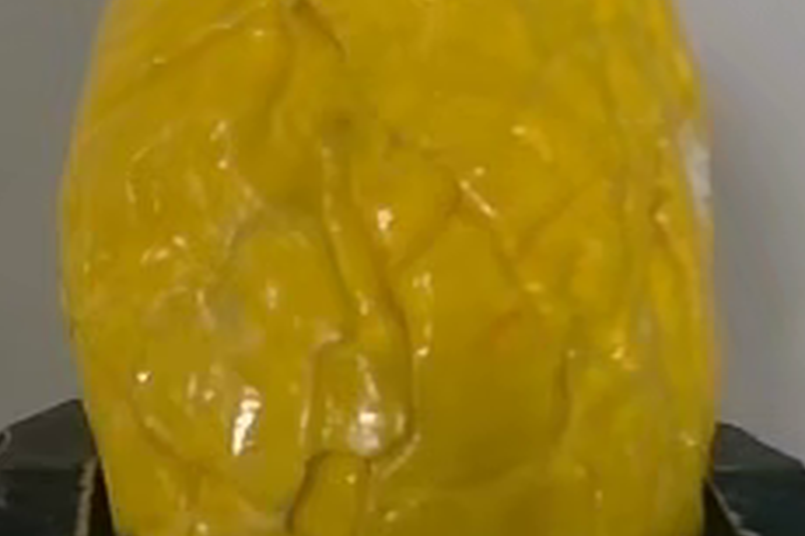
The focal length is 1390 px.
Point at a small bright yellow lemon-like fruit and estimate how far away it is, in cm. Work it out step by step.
Location: (386, 180)
Opposite edges: (107, 468), (708, 440)
Apparent span = sqrt((708 - 107)**2 + (468 - 440)**2) = 602 px
Actual span ~ 3.1 cm
Depth = focal length * actual span / apparent span = 1390 * 3.1 / 602 = 7.2 cm
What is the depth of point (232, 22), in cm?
7.2
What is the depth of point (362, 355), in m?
0.065
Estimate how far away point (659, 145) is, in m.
0.071
